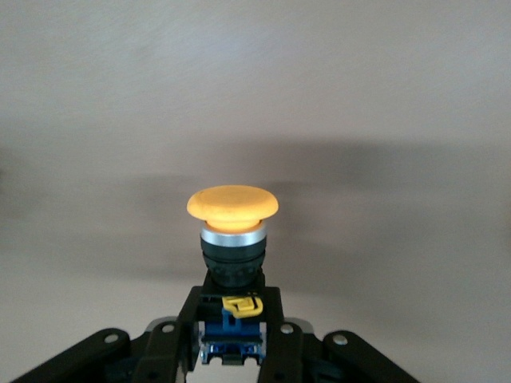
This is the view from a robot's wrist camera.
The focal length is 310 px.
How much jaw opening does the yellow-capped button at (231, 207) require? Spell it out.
Four centimetres

